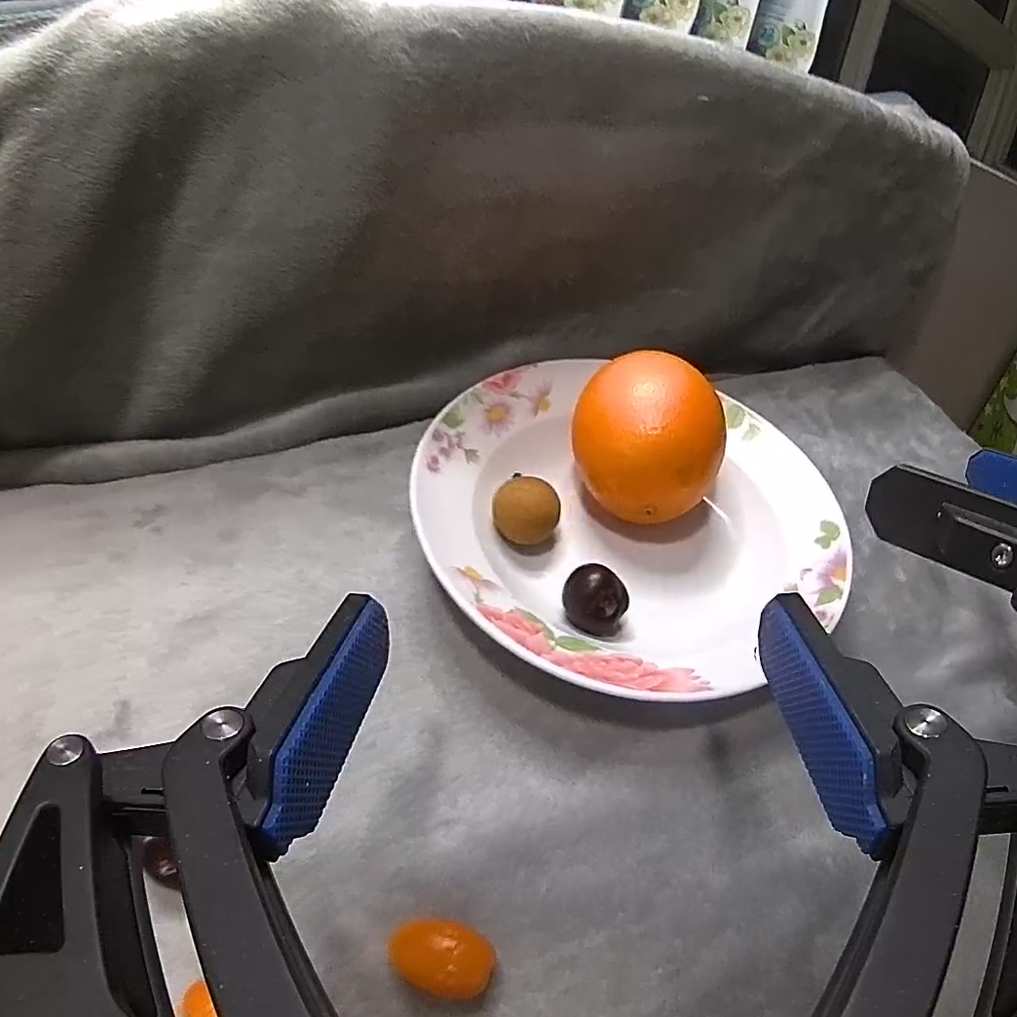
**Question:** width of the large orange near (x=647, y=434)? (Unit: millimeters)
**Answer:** 60 mm.

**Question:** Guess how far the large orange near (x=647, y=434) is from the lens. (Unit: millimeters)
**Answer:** 220 mm.

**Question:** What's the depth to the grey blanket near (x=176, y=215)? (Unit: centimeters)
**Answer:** 18.4 cm.

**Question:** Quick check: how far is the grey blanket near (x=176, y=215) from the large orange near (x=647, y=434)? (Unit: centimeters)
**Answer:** 20.4 cm.

